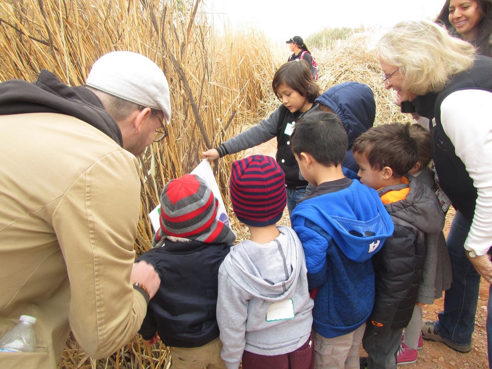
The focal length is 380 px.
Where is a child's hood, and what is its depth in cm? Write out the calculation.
Position in the image: (348, 219)
Edges: (297, 206), (392, 231)
Apparent span = √((392 - 297)² + (231 - 206)²) = 98 px
Real span ≈ 28.2 cm
Distance = focal length × real span / apparent span = 380 × 28.2 / 98 = 109.3 cm
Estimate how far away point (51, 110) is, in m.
0.805
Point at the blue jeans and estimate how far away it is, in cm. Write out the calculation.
Position in the image: (459, 289)
Edges: (458, 344), (460, 213)
Apparent span = √((460 - 458)² + (344 - 213)²) = 131 px
Real span ≈ 52.1 cm
Distance = focal length × real span / apparent span = 380 × 52.1 / 131 = 151.1 cm
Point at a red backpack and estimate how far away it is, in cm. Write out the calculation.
Position in the image: (312, 65)
Edges: (305, 50), (317, 79)
Apparent span = √((317 - 305)² + (79 - 50)²) = 31 px
Real span ≈ 39.3 cm
Distance = focal length × real span / apparent span = 380 × 39.3 / 31 = 481.7 cm
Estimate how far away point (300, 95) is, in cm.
172.5
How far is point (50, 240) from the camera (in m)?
0.770
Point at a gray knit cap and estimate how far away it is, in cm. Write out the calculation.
Position in the image: (132, 80)
Edges: (94, 63), (169, 97)
Apparent span = √((169 - 94)² + (97 - 63)²) = 82 px
Real span ≈ 21.6 cm
Distance = focal length × real span / apparent span = 380 × 21.6 / 82 = 100.1 cm
